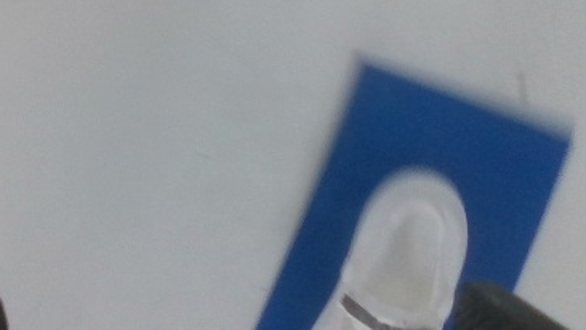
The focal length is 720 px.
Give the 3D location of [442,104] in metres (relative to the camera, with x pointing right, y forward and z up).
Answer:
(0.070, 0.354, 0.029)

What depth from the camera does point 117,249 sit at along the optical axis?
14.86 inches

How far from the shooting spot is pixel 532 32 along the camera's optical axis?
35.2cm

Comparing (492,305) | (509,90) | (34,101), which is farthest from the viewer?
(34,101)

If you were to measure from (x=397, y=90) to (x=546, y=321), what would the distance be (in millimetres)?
262

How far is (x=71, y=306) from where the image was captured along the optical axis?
0.378 metres

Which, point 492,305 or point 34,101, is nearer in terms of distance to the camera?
point 492,305

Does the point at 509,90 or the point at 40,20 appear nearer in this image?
the point at 509,90

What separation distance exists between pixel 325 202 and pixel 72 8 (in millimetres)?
178

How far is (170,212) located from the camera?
37.5cm

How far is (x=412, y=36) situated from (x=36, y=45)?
20.5cm

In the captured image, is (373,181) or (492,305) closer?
(492,305)

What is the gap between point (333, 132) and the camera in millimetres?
363

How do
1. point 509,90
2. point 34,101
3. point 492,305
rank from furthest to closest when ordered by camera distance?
point 34,101
point 509,90
point 492,305

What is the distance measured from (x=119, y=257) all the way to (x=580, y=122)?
233 millimetres

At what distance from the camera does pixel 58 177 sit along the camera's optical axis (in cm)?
38.7

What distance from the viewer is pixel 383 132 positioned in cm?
35.7

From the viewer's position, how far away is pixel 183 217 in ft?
1.225

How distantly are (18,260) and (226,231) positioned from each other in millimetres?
119

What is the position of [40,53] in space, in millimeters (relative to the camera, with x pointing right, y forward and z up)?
(-141, 395, 63)

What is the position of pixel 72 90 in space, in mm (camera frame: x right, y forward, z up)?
(-122, 391, 41)

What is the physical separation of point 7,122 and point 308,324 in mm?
200

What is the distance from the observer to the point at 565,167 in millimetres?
343
